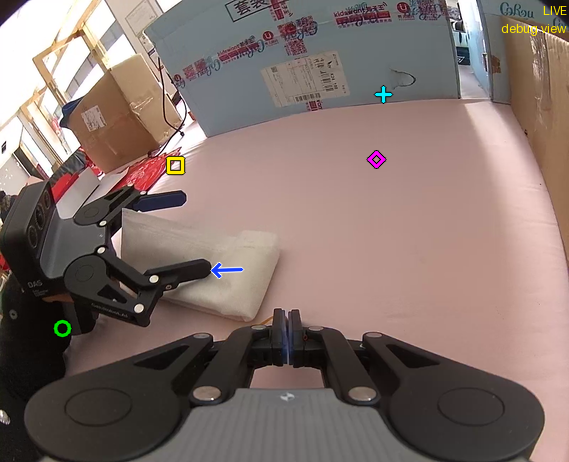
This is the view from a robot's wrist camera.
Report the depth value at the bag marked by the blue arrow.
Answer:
208 mm.
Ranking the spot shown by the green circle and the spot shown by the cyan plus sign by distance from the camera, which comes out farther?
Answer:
The spot shown by the cyan plus sign.
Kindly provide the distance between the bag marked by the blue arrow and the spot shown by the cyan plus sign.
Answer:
339 mm.
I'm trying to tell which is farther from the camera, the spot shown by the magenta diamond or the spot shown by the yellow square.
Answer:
The spot shown by the yellow square.
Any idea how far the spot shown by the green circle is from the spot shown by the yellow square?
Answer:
367 mm.
